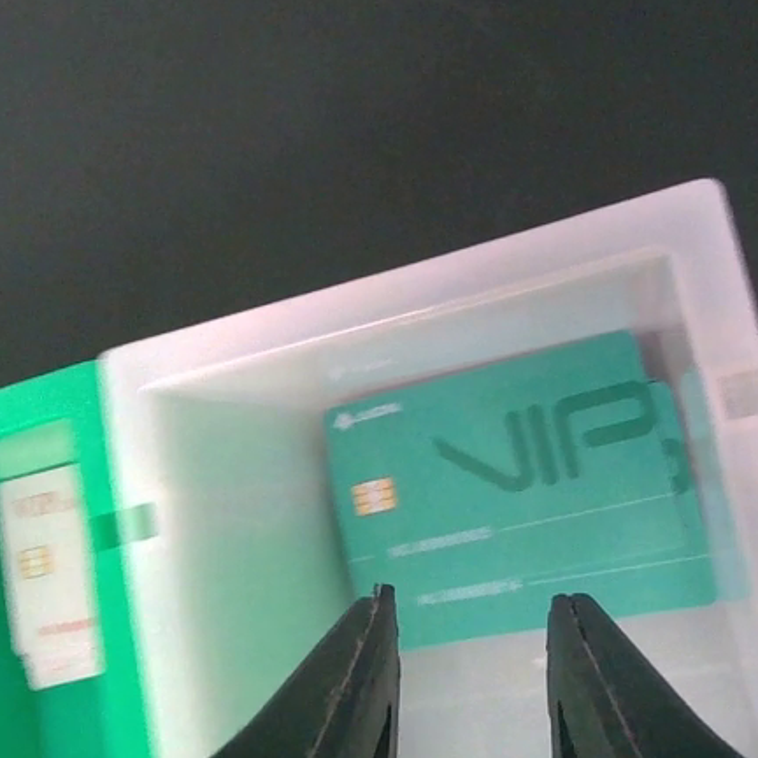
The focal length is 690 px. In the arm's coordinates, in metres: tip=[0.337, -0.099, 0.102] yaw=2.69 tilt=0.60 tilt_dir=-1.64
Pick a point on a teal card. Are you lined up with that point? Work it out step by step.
Teal card: at (500, 486)
Where the gripper would land if lowered straight down: (547, 554)
Offset right in the picture ~ -0.011 m
Offset up in the picture ~ 0.017 m
Picture right, in the arm's axes = (cos(yaw), sin(yaw)) = (cos(2.69), sin(2.69)) = (-0.900, 0.436)
Picture up, in the arm's axes = (-sin(yaw), cos(yaw)) = (-0.436, -0.900)
Move = offset right * picture right + offset up * picture up = -0.011 * (-0.900, 0.436) + 0.017 * (-0.436, -0.900) = (0.002, -0.020) m
New position = tip + move = (0.337, -0.099) + (0.002, -0.020) = (0.339, -0.119) m
Length of the move = sqrt(0.002**2 + (-0.020)**2) = 0.02010 m
Lined up (within 0.02 m)? 0.02010 >= 0.02, so no
